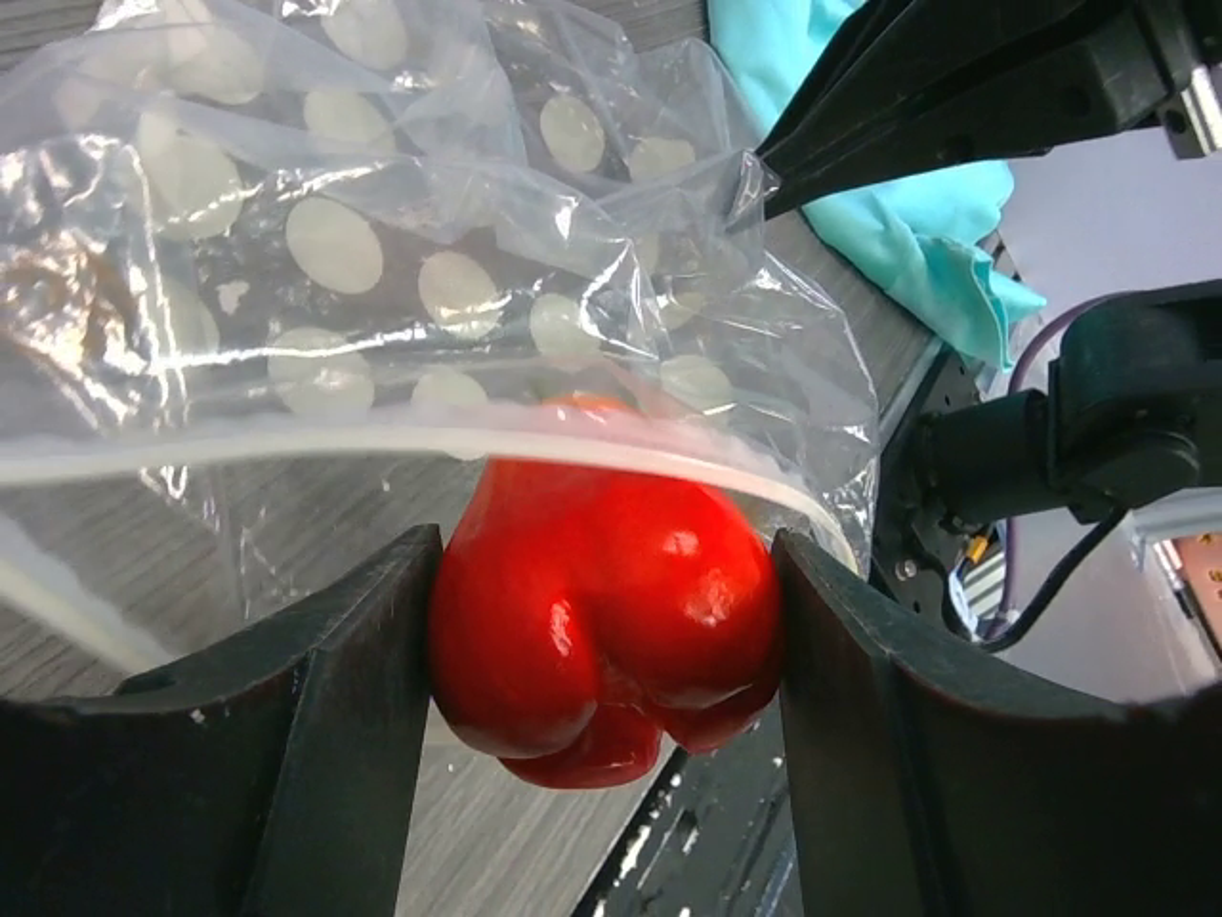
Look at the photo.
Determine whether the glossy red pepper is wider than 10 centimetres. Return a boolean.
False

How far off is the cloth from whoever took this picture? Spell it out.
Forty-one centimetres

